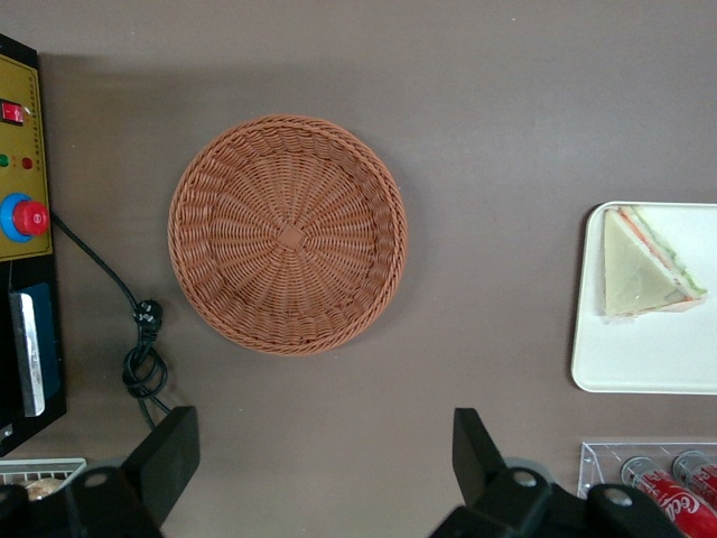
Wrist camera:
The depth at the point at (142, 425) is 626 millimetres.
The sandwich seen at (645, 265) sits 577 millimetres from the camera.
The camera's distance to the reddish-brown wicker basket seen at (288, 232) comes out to 569 millimetres.
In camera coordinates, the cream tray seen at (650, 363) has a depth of 608 millimetres.
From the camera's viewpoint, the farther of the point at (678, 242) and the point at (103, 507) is the point at (678, 242).
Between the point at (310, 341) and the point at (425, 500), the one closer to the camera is the point at (310, 341).
